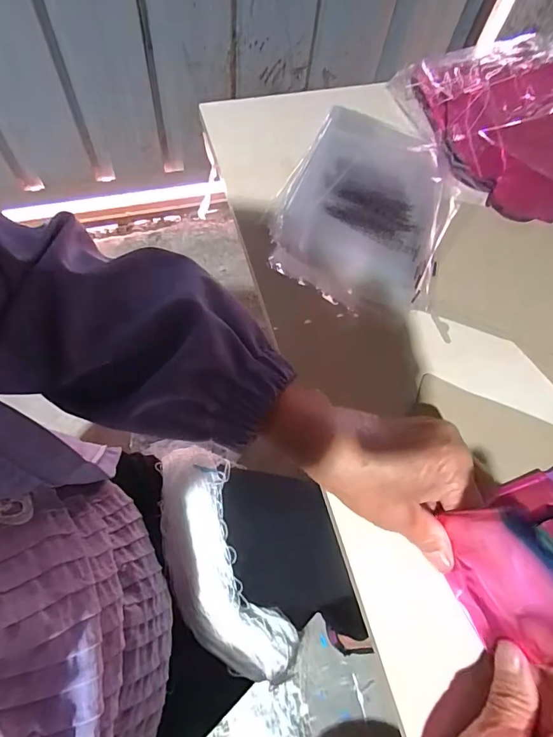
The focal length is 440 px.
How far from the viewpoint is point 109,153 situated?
1.31 metres

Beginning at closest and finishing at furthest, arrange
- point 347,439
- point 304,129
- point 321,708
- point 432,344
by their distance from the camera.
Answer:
point 347,439, point 432,344, point 304,129, point 321,708

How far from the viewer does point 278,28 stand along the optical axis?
3.532 ft

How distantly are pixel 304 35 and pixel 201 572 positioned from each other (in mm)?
1273

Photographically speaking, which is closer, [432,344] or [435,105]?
[432,344]

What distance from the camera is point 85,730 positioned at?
238mm

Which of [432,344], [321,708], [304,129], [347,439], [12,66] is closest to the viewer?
[347,439]

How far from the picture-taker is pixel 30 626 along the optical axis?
0.22m

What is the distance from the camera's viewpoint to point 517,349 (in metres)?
0.35

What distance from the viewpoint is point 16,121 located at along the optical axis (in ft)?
3.90

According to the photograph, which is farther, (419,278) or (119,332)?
(419,278)

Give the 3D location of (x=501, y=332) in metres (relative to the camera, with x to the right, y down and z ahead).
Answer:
(0.185, -0.030, 0.359)

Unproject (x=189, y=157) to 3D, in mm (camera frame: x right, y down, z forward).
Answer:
(-263, -640, 1326)

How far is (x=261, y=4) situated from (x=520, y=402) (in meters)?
1.13

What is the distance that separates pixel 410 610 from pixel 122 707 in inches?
8.87

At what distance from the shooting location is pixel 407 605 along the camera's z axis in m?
0.28

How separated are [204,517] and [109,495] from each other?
0.10 m

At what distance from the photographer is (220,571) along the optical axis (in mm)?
434

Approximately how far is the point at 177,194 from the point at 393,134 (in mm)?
1097

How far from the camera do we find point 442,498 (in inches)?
9.58

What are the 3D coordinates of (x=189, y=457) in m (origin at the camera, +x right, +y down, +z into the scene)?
(-0.096, 0.098, 0.481)

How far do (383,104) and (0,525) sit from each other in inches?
19.46

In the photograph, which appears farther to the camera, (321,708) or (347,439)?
(321,708)
